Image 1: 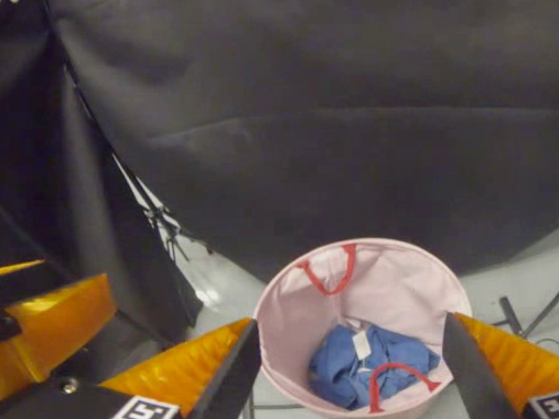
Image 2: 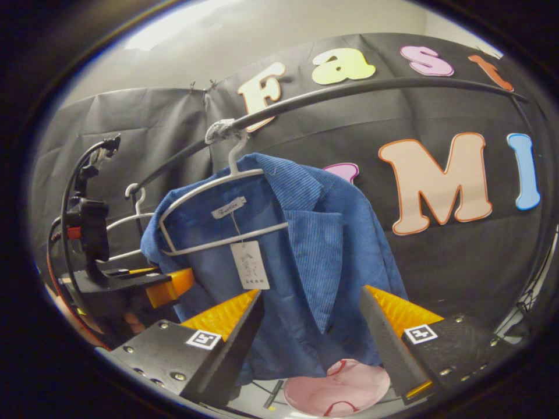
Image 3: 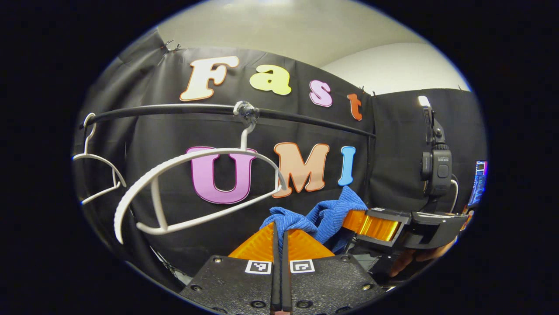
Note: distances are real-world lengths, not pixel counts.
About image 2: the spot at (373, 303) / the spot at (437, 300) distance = 24.7 inches
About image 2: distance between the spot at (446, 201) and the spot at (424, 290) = 13.7 inches
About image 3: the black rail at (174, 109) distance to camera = 5.8 inches
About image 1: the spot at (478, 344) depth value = 4.2 inches
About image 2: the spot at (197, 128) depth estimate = 30.3 inches
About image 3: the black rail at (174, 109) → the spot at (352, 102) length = 43.2 inches
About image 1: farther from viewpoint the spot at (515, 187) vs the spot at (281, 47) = The spot at (515, 187)
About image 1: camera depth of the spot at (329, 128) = 26.3 inches
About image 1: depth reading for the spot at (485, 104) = 21.9 inches
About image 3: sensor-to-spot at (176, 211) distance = 17.4 inches
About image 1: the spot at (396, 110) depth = 24.0 inches
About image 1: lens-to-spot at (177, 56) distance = 23.4 inches
